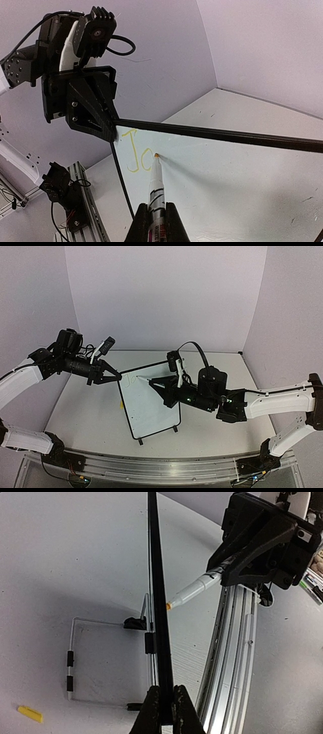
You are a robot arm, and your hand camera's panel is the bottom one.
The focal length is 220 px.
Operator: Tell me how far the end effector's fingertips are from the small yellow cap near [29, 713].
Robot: about 0.31 metres
